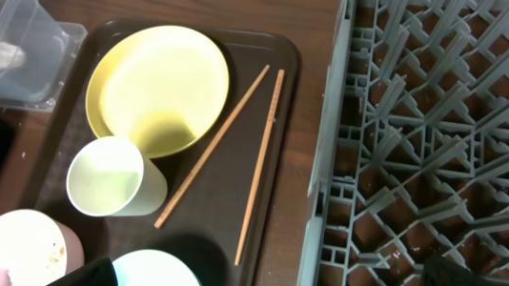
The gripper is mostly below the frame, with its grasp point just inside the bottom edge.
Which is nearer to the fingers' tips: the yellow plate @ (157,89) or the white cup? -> white cup
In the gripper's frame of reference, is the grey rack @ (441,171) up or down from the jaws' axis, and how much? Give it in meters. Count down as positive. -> 0.064
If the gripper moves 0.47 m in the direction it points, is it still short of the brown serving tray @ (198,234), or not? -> no
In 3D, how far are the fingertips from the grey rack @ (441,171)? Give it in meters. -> 0.298
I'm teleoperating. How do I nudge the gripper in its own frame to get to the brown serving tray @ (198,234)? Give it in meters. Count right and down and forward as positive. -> (-0.072, 0.137, 0.210)
